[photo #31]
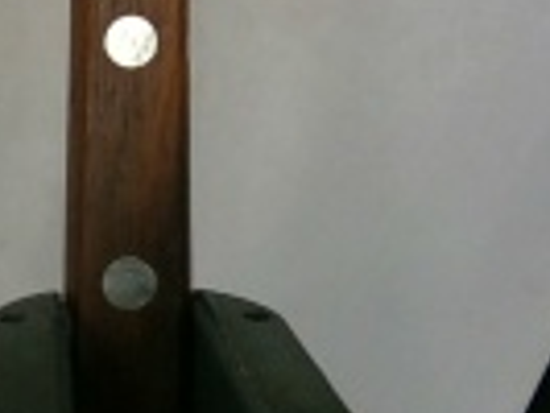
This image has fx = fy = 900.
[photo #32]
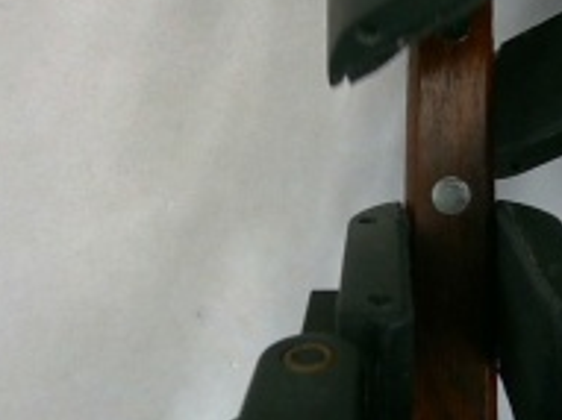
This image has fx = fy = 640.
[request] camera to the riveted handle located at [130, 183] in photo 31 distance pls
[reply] 8.7 cm
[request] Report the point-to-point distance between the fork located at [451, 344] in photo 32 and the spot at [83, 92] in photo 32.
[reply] 10.1 cm
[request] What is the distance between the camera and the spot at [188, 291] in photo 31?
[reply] 9.0 cm
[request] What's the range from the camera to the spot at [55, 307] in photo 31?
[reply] 9.0 cm
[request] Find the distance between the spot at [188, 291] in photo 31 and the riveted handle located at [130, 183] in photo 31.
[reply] 1.2 cm
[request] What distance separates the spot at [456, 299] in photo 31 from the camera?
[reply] 16.0 cm
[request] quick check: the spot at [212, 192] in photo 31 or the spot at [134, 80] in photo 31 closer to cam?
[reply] the spot at [134, 80] in photo 31
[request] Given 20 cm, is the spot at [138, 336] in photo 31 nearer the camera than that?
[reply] yes
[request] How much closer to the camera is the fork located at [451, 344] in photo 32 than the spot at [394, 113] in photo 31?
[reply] 7.5 cm
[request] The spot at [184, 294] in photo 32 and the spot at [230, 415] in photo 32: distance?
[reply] 3.0 cm
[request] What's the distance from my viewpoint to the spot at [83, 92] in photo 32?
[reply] 14.9 cm
